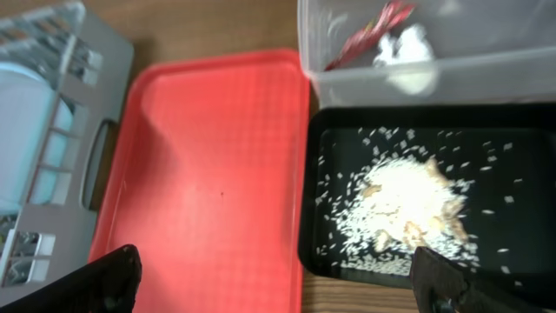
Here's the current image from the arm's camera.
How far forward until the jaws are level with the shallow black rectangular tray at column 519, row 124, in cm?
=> 21.5 centimeters
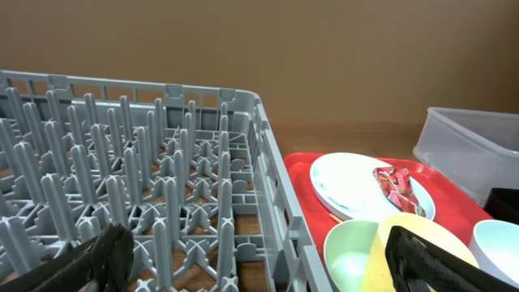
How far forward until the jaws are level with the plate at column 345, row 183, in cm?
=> 28.7 centimeters
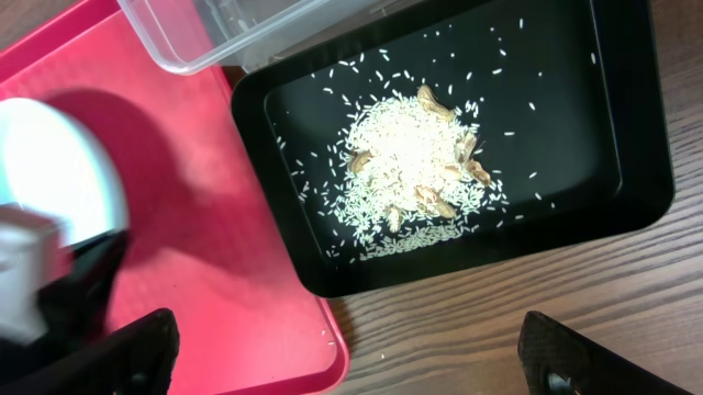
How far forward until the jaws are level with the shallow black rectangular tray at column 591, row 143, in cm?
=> 18.2 centimeters
